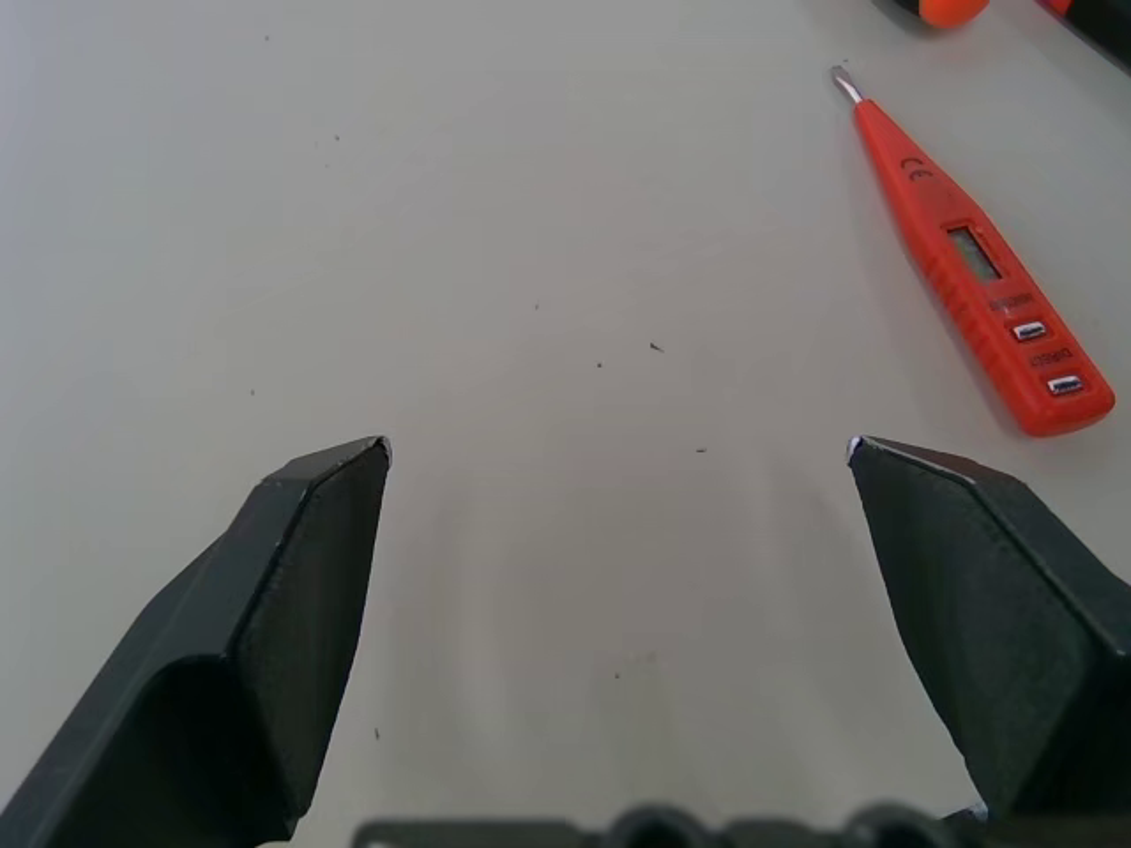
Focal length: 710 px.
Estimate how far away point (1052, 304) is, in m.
0.16
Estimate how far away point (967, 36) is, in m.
0.20
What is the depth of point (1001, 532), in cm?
6.9
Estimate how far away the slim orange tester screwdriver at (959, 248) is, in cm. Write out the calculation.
Real span ≈ 1.8 cm
Opposite edges: (924, 273), (992, 226)
Span in pixels = √((992 − 924)² + (273 − 226)²) = 83 px
Distance = focal length × real span / span in pixels = 710 × 1.8 / 83 = 15.4 cm
